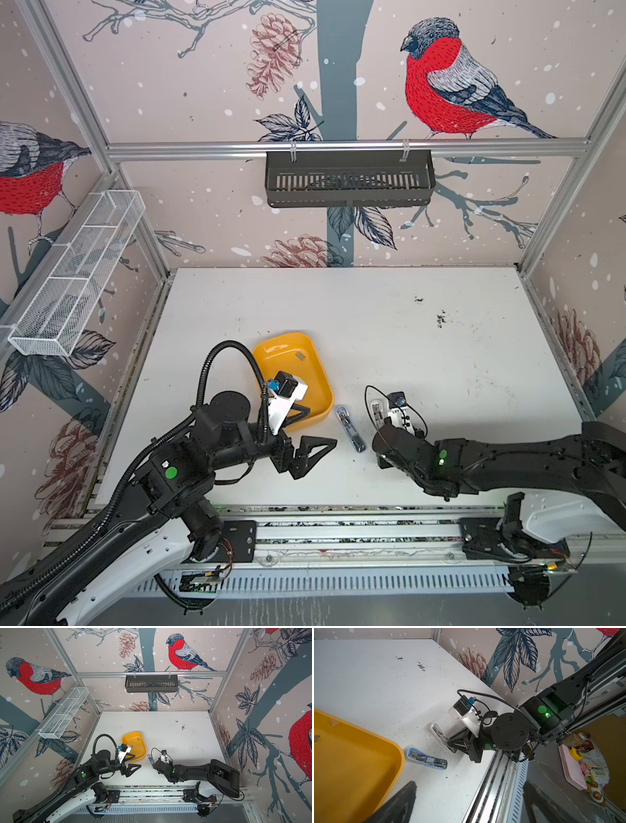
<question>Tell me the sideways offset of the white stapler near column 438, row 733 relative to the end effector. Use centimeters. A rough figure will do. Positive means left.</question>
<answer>10</answer>
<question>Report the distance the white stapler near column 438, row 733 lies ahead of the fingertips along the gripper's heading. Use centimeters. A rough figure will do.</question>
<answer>25</answer>
